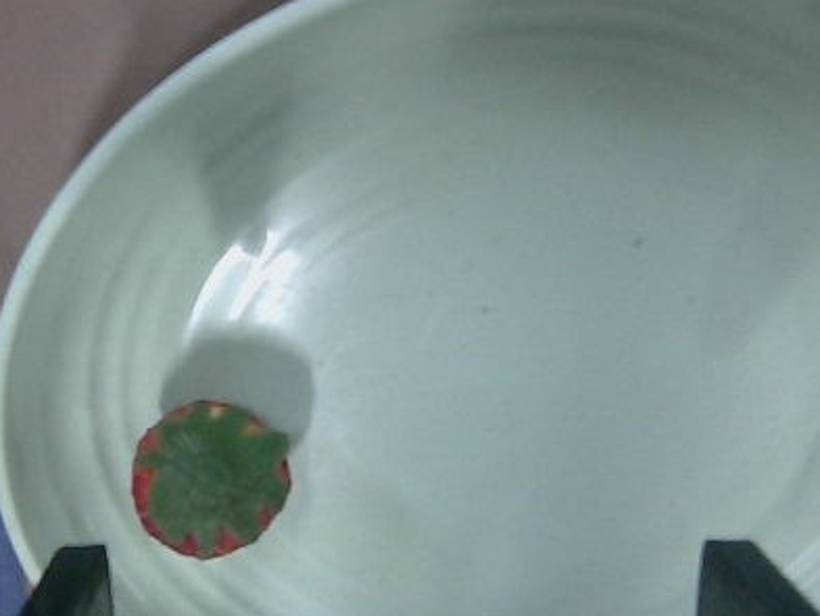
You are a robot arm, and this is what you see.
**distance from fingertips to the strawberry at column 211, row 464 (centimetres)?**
4.6 centimetres

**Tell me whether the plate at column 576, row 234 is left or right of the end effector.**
right

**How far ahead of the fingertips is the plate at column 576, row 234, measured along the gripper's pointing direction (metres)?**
0.024 metres

